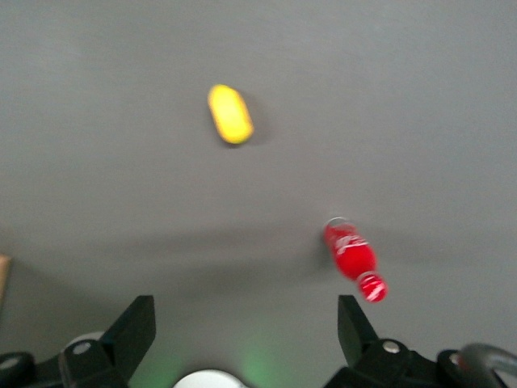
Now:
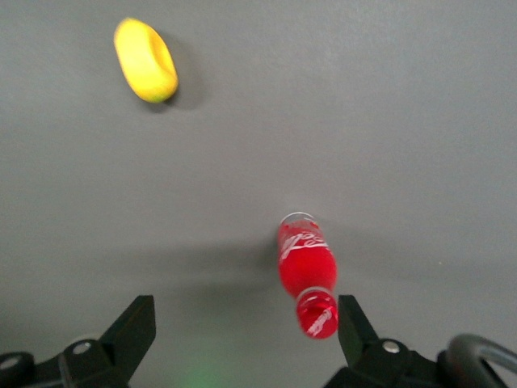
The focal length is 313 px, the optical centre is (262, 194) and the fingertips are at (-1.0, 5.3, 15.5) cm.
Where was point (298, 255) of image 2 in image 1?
[351, 251]
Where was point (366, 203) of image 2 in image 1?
[387, 209]
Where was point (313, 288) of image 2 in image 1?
[367, 273]
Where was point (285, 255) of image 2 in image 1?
[341, 251]
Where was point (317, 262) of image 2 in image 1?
[365, 255]
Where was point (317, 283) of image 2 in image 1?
[367, 269]
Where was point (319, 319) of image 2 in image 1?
[374, 291]
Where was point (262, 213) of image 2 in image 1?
[311, 218]
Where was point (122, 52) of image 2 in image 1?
[219, 113]
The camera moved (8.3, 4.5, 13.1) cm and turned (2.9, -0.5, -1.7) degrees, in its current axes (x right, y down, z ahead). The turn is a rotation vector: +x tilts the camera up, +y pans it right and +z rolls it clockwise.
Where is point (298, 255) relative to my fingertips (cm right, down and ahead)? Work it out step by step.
Match in image 1: (351, 251)
Lens distortion: small
Without the rotation = (351, 251) rotated by (-2.9, 0.5, 1.7) degrees = (353, 270)
Disparity in x = 353 - 298 = 55 px
Pixels from centre = 353 - 262 = 91 px
Depth = (focal length · move right - pixels from centre · move ahead) / disparity = (313 · 8.3 - 91 · 13.1) / 55 = (2597.9 - 1192.1) / 55 = 1405.8 / 55 = 25.6 cm
Right of the camera = (x - centre x) · depth / focal length = (298 - 262) · 25.6 / 313 = 2.9 cm
Down from the camera = (y - centre y) · depth / focal length = (255 - 194) · 25.6 / 313 = 5.0 cm
Offset = (right, down, depth) - fingertips = (2.9, 5.0, 25.6) - (-1.0, 5.3, 15.5) = (3.9, -0.3, 10.1) cm
Between the fingers? no
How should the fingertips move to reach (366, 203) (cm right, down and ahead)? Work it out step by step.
Match in image 1: (387, 209)
Lens distortion: small
Without the rotation = (387, 209) rotated by (-2.9, 0.5, 1.7) degrees = (390, 229)
Disparity in y = 229 - 203 = 26 px
Pixels from centre = 229 - 194 = 35 px
Depth = (focal length · move down - pixels from centre · move ahead) / disparity = (313 · 4.5 - 35 · 13.1) / 26 = (1408.5 - 458.5) / 26 = 950 / 26 = 36.5 cm
Right of the camera = (x - centre x) · depth / focal length = (366 - 262) · 36.5 / 313 = 12.1 cm
Down from the camera = (y - centre y) · depth / focal length = (203 - 194) · 36.5 / 313 = 1.0 cm
Offset = (right, down, depth) - fingertips = (12.1, 1.0, 36.5) - (-1.0, 5.3, 15.5) = (13.1, -4.3, 21.0) cm
Between the fingers? no
